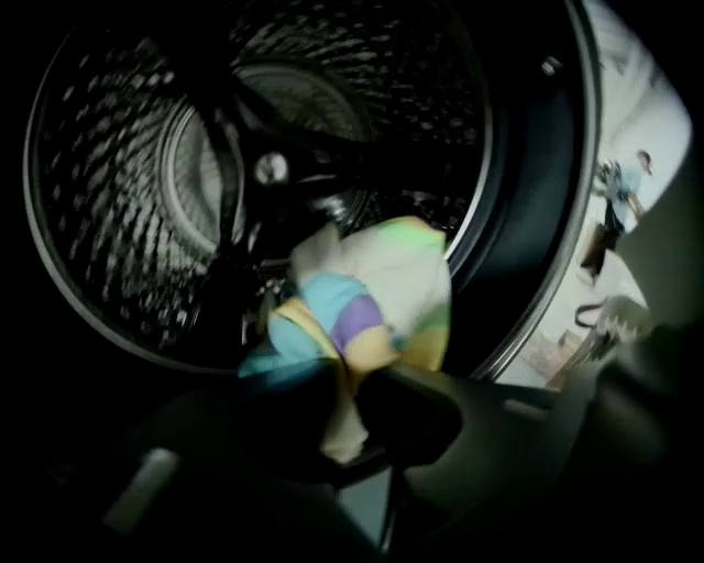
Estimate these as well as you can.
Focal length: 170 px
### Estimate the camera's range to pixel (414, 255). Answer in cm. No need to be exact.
Roughly 15 centimetres.

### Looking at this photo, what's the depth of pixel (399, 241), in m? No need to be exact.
Roughly 0.15 metres.

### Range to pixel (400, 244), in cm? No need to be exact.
Roughly 15 centimetres.

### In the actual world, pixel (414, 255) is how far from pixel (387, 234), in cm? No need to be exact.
Roughly 3 centimetres.

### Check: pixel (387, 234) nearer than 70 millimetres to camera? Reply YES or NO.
NO.

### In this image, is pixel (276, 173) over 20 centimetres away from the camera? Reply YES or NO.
YES.

